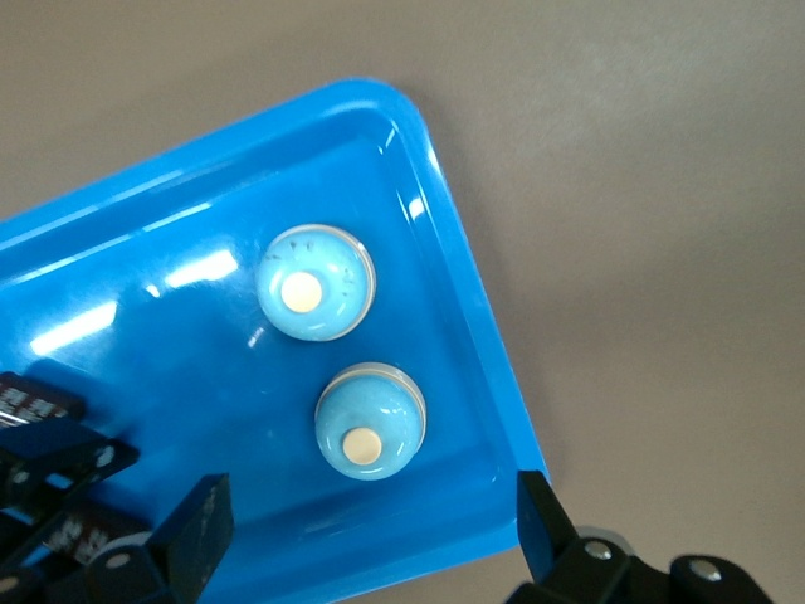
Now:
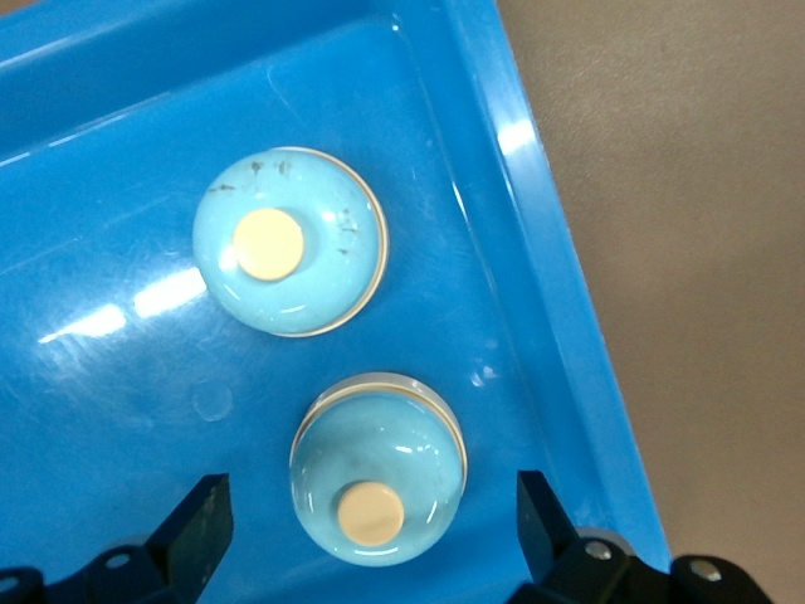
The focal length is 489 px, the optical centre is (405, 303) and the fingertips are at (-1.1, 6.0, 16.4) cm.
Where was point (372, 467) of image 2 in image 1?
[363, 419]
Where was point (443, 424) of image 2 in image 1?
[408, 394]
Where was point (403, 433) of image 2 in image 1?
[383, 400]
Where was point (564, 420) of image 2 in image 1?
[481, 390]
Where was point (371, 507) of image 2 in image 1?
[362, 443]
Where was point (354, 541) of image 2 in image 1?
[353, 463]
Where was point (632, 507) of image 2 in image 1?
[521, 442]
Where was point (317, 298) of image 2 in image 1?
[330, 320]
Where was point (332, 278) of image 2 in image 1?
[339, 309]
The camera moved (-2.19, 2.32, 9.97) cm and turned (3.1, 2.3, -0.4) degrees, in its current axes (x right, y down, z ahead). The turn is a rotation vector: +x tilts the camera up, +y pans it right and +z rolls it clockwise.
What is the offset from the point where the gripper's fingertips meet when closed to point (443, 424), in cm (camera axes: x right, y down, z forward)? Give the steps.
Same point in image 1: (408, 394)
Lens distortion: small
Corrected for the turn = (408, 394) rotated by (-3.1, -2.3, 0.4) degrees = (388, 422)
Shift in x = 388 − 443 = -55 px
Pixels from centre = 388 − 405 = -17 px
Depth = (focal length × move right − pixels from centre × move ahead) ÷ shift = (489 × (-2.19) − (-17) × 9.97) ÷ (-55) = (-1070.91 − (-169.49)) ÷ (-55) = -901.42 ÷ (-55) = 16.4 cm
Right of the camera = (x − centre x) × depth ÷ focal length = (443 − 405) × 16.4 ÷ 489 = 1.3 cm
Down from the camera = (y − centre y) × depth ÷ focal length = (424 − 303) × 16.4 ÷ 489 = 4.1 cm
From the fingertips = (right, down, depth) − fingertips = (1.3, 4.1, 16.4) − (-1.1, 6.0, 16.4) = (2.4, -1.9, 0.0) cm
Between the fingers? no
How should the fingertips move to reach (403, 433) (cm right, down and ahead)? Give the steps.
Same point in image 1: (383, 400)
Lens distortion: small
Corrected for the turn = (383, 400) rotated by (-3.1, -2.3, 0.4) degrees = (362, 428)
Shift in x = 362 − 403 = -41 px
Pixels from centre = 362 − 405 = -43 px
Depth = (focal length × move right − pixels from centre × move ahead) ÷ shift = (489 × (-2.19) − (-43) × 9.97) ÷ (-41) = (-1070.91 − (-428.71)) ÷ (-41) = -642.2 ÷ (-41) = 15.7 cm
Right of the camera = (x − centre x) × depth ÷ focal length = (403 − 405) × 15.7 ÷ 489 = -0.1 cm
Down from the camera = (y − centre y) × depth ÷ focal length = (433 − 303) × 15.7 ÷ 489 = 4.2 cm
From the fingertips = (right, down, depth) − fingertips = (-0.1, 4.2, 15.7) − (-1.1, 6.0, 16.4) = (1.0, -1.8, -0.7) cm
Between the fingers? no
